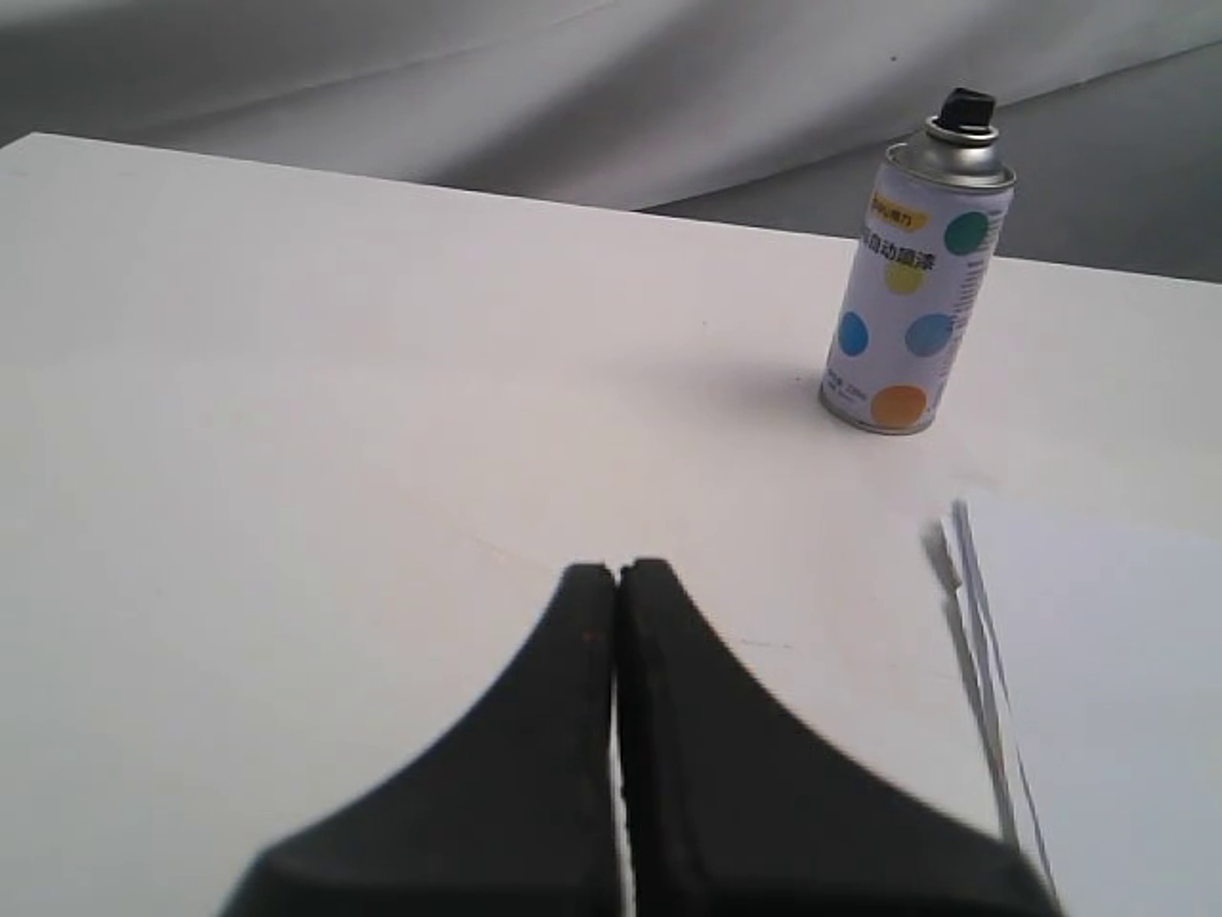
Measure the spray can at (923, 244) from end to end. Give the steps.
True size ≈ 16.2 cm
Edge pixels: (860, 427), (977, 91)
Size in the image = √((977 − 860)² + (427 − 91)²) = 356 px
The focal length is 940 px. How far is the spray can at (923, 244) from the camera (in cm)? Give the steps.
Distance = focal length × true size / size in the image = 940 × 16.2 / 356 = 42.8 cm
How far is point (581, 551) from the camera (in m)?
0.381
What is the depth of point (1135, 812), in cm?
29.9
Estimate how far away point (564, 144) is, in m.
0.915
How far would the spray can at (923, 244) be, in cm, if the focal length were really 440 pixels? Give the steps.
Distance = focal length × true size / size in the image = 440 × 16.2 / 356 = 20.0 cm
